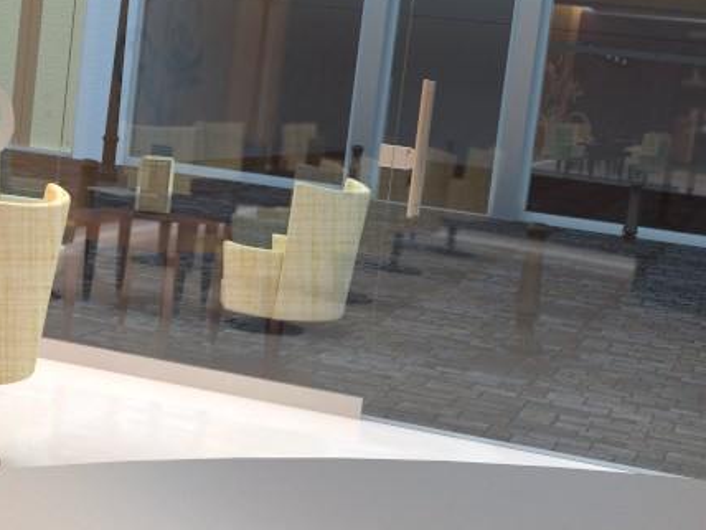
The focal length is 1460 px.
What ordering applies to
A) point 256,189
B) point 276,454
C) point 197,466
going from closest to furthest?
1. point 197,466
2. point 276,454
3. point 256,189

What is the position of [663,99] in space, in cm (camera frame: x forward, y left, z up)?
(619, -129, 69)

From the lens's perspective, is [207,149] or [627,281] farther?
[207,149]

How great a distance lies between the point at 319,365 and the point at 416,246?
0.72 m

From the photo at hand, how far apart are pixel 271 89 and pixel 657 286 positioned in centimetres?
190

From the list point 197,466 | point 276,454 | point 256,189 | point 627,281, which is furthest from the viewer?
point 256,189

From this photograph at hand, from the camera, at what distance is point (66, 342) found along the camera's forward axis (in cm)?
703

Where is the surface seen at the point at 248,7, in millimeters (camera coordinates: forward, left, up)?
(6642, 479, 1176)

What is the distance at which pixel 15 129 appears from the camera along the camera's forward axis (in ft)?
23.0

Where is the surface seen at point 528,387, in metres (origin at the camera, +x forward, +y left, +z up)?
(6.45, -0.76, -0.53)

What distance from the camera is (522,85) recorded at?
6.34 m

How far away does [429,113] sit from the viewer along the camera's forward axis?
6461 mm

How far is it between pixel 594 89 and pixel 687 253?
0.78 metres

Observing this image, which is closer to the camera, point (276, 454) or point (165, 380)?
point (276, 454)

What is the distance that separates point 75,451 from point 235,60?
208cm

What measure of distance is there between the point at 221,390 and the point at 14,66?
1.87 meters

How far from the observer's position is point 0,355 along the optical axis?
493cm

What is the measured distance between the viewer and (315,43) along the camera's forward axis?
657 centimetres

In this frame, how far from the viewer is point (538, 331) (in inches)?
253

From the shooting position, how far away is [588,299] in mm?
6355

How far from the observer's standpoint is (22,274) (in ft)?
16.1

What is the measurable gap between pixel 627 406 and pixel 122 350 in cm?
235
